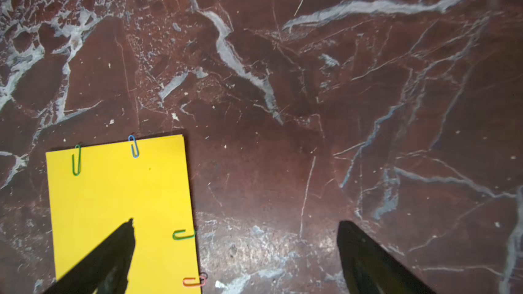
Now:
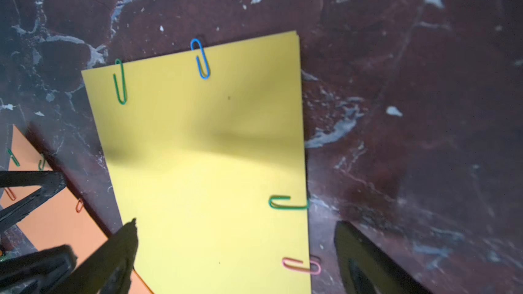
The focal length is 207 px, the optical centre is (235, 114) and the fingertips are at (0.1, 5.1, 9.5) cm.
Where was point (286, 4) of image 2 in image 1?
[124, 124]
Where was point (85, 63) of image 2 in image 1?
[11, 168]
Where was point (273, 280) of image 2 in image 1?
out of view
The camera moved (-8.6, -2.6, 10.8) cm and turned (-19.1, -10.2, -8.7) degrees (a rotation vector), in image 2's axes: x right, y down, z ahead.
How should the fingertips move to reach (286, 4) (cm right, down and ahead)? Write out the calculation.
Match in image 1: (124, 124)
Lens distortion: small
Without the rotation = (124, 124) rotated by (19.1, 10.2, 8.7) degrees = (169, 41)
Disparity in x = 169 − 286 = -117 px
Pixels from centre = 169 − 235 = -66 px
Depth = (focal length × move right − pixels from centre × move ahead) / disparity = (207 × (-8.6) − (-66) × 10.8) / (-117) = (-1780.2 − (-712.8)) / (-117) = -1067.4 / (-117) = 9.1 cm
Right of the camera ≈ 2.3 cm
Down from the camera ≈ -4.6 cm
From the fingertips = (right, down, depth) − fingertips = (2.3, -4.6, 9.1) − (0.1, 5.1, 9.5) = (2.2, -9.7, -0.4) cm
Between the fingers? no
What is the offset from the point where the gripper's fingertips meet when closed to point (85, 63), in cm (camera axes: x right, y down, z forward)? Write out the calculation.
Match in image 1: (11, 168)
Lens distortion: small
Without the rotation = (11, 168) rotated by (19.1, 10.2, 8.7) degrees = (79, 69)
Disparity in x = 79 − 85 = -6 px, too small to triangulate
Estimated depth ≈ 15.0 cm
Right of the camera ≈ -10.9 cm
Down from the camera ≈ -3.5 cm
From the fingertips = (right, down, depth) − fingertips = (-10.9, -3.5, 15.0) − (0.1, 5.1, 9.5) = (-11.0, -8.6, 5.5) cm
Between the fingers? no
